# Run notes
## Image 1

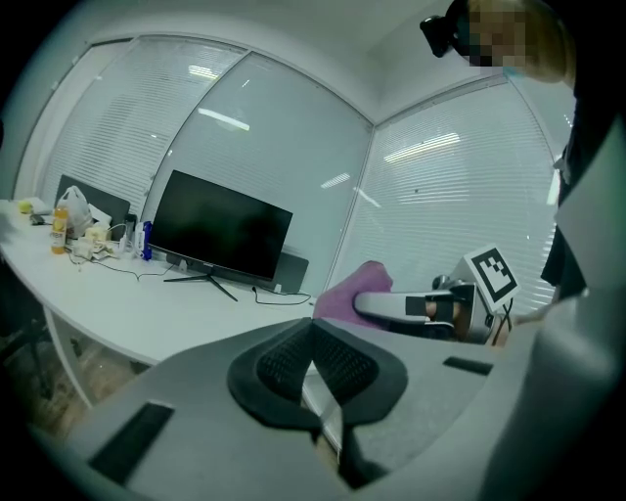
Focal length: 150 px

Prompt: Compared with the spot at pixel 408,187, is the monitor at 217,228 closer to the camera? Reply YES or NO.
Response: YES

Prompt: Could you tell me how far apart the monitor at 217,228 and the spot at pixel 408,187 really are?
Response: 1011 millimeters

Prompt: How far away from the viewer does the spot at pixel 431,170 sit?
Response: 608 millimeters

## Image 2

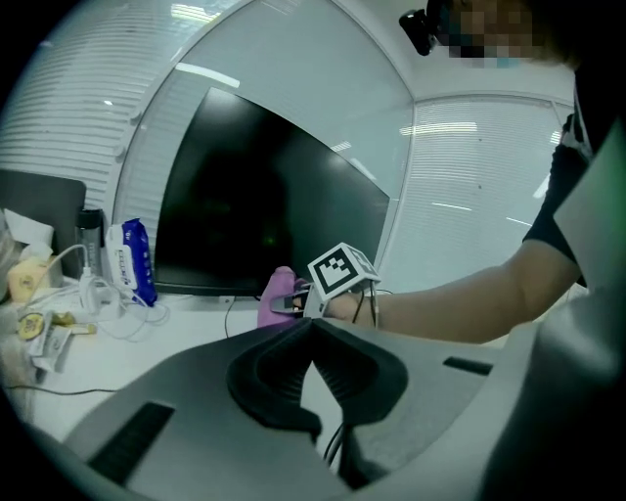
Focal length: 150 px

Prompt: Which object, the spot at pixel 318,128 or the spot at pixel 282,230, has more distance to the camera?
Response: the spot at pixel 318,128

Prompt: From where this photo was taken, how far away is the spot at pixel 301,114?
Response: 392 millimeters

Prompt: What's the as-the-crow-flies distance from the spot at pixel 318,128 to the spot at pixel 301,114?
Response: 77 millimeters

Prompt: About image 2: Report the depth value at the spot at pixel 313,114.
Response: 413 millimeters

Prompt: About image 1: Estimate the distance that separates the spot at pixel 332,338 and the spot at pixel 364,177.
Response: 1221 millimeters

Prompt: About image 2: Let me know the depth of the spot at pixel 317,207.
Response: 327 millimeters

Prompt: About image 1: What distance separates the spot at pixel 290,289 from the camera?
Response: 901 millimeters

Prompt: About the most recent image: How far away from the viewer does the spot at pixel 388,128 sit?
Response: 666 millimeters

